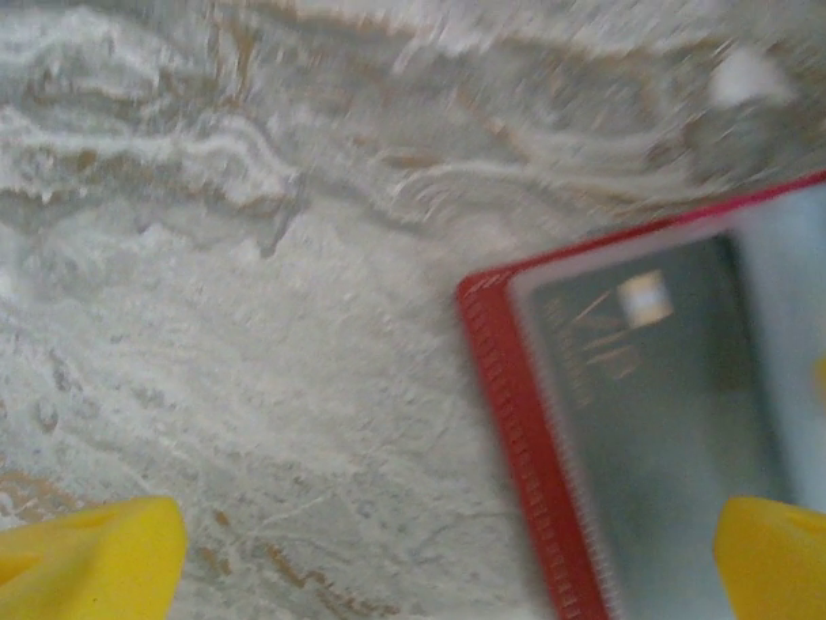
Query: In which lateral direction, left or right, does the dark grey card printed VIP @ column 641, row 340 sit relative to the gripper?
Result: right
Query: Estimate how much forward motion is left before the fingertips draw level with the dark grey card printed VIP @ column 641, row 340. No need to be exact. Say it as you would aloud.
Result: two inches
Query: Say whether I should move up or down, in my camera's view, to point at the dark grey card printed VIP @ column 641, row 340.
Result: up
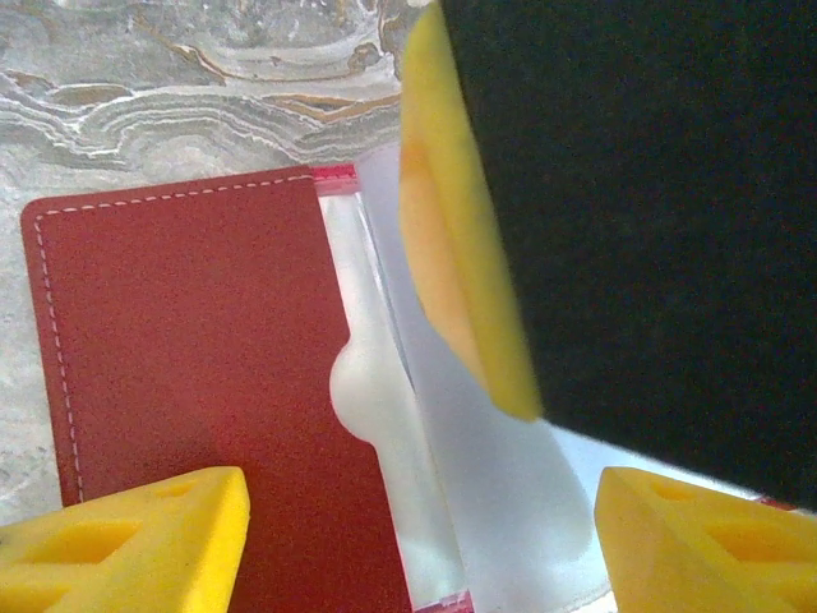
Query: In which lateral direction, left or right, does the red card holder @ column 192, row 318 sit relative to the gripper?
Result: left
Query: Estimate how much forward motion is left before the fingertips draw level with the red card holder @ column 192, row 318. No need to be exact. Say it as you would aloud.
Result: one inch
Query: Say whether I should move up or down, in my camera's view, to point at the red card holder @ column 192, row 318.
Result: up
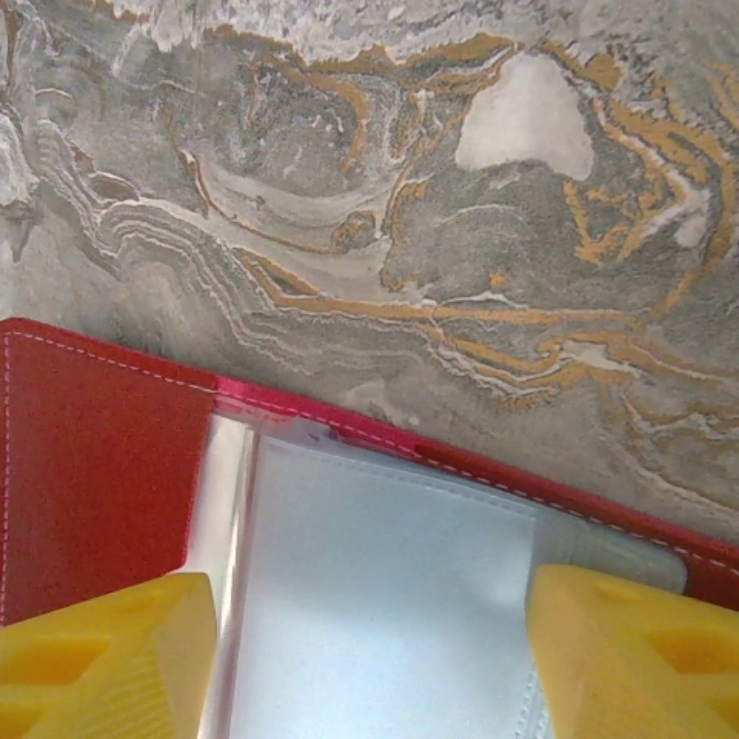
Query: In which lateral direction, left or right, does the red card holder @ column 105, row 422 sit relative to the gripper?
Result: left
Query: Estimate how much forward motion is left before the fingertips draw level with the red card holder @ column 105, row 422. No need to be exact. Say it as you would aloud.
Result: two inches
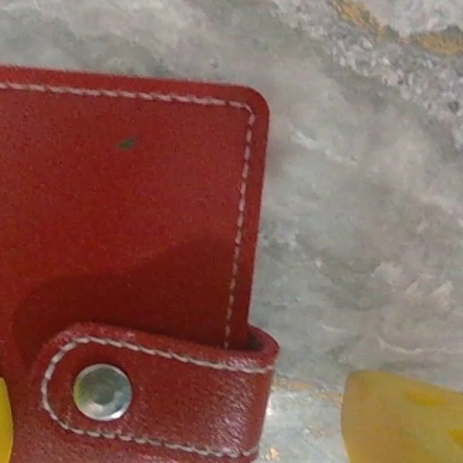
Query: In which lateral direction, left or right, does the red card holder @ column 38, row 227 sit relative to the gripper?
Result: left
